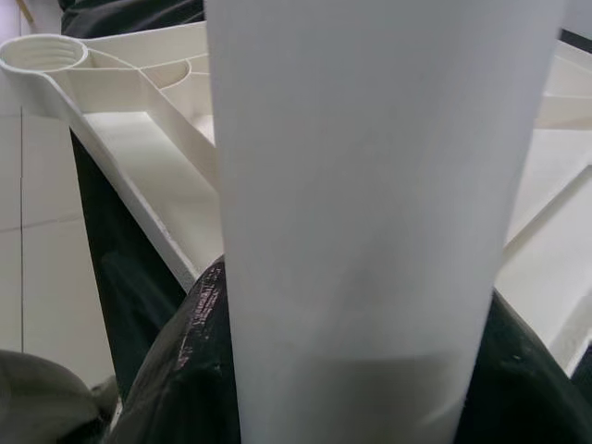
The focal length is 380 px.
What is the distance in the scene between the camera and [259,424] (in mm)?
61

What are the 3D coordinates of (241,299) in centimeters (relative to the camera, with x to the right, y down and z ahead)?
(-0.9, 1.2, 5.7)

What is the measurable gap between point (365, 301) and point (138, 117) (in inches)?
8.46

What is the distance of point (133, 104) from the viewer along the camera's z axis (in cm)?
22.6

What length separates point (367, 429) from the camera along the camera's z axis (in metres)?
0.056

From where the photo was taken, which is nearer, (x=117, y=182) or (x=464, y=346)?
(x=464, y=346)

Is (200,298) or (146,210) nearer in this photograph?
(200,298)

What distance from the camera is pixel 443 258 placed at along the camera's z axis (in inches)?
2.03

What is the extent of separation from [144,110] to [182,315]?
19.7cm

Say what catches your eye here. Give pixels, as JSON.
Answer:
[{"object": "leg", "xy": [370, 212]}]

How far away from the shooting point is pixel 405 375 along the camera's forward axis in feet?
0.177

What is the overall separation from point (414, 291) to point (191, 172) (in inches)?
6.62

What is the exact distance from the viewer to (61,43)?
0.740ft

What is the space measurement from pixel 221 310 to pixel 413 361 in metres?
0.032

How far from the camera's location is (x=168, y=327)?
64mm

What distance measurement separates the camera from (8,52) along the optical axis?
0.223 meters

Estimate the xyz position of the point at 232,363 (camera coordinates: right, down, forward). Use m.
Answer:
(-0.011, 0.023, 0.060)
